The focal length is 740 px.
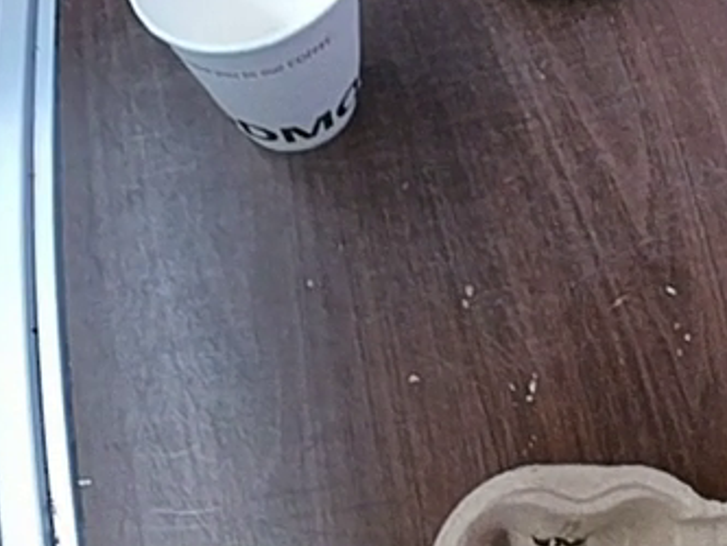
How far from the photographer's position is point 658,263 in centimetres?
31.3

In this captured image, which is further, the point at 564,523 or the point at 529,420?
the point at 529,420

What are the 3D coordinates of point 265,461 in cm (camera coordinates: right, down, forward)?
(-4.0, 8.0, 30.4)

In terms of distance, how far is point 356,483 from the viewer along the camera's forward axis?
0.299 metres

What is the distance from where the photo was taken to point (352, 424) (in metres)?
0.306

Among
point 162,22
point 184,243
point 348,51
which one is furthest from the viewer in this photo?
point 184,243

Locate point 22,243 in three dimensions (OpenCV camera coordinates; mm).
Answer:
(-168, -13, 341)

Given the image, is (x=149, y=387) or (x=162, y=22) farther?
(x=149, y=387)

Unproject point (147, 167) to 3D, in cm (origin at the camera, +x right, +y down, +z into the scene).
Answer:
(-10.5, -5.1, 34.7)

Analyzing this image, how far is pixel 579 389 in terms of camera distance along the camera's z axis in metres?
0.302

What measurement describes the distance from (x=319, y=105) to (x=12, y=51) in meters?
0.203

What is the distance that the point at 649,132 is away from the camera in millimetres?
330

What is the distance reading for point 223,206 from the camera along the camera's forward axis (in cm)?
33.8

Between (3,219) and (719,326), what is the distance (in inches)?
13.64

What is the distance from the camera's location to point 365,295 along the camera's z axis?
0.321 m

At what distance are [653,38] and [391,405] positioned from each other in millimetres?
221

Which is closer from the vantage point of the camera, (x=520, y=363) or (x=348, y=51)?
(x=348, y=51)

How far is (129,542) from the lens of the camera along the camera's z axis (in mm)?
298

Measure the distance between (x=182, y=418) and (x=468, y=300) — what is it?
0.437 feet

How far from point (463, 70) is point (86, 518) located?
0.272 metres

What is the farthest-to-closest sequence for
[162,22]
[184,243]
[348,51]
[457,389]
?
1. [184,243]
2. [457,389]
3. [348,51]
4. [162,22]

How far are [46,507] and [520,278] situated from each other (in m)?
0.235

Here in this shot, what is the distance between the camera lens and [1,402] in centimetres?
31.9
